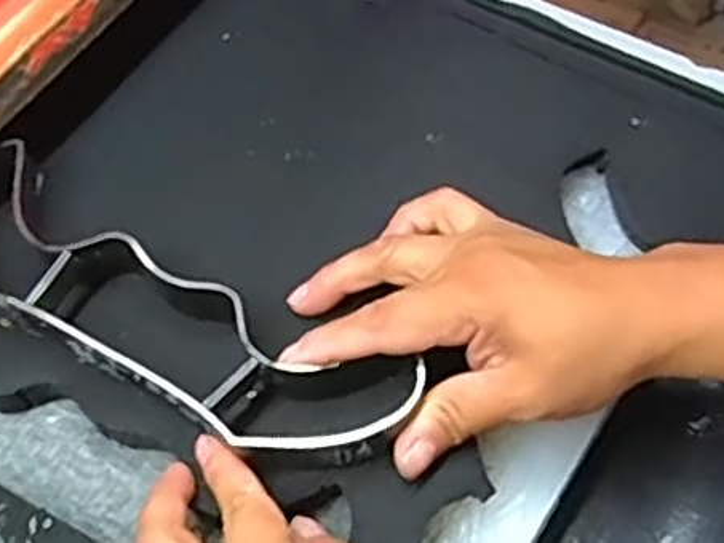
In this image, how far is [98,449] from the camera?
0.418 meters

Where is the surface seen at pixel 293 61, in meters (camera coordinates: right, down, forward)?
(-0.036, -0.109, 0.495)

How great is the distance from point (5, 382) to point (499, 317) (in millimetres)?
217

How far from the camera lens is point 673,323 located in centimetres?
35.6

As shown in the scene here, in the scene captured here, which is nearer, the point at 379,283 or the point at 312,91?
the point at 379,283

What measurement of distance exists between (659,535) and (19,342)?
0.294m

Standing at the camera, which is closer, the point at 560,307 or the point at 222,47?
the point at 560,307

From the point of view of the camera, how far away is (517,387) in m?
0.362

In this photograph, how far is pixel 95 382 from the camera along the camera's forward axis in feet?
1.338

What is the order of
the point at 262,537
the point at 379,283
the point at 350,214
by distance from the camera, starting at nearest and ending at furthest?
the point at 262,537
the point at 379,283
the point at 350,214

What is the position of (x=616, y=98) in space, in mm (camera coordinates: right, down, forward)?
(124, -85, 471)

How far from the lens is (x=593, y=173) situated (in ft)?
1.540

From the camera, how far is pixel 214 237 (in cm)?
44.4

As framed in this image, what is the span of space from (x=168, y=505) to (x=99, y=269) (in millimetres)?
126

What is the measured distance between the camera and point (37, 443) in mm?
420

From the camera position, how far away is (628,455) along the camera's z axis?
450mm

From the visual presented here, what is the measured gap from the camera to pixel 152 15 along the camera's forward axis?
642 mm

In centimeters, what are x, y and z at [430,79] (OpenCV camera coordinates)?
(3.5, -9.7, 48.4)

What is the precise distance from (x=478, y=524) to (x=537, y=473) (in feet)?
0.113

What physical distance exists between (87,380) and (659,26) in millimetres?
1849

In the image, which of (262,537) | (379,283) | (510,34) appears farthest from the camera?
(510,34)

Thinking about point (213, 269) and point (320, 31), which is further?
point (320, 31)

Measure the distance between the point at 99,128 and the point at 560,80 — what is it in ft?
0.759
